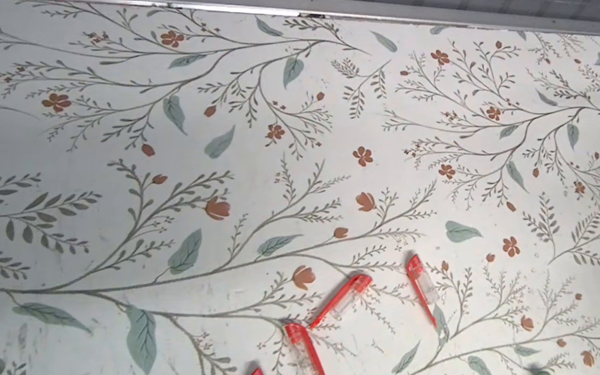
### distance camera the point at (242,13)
about 44.4 cm

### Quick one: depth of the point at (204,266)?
about 33.3 cm

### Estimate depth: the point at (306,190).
about 36.7 cm

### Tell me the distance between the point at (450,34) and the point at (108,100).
about 31.1 cm

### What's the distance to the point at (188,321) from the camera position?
about 31.6 cm

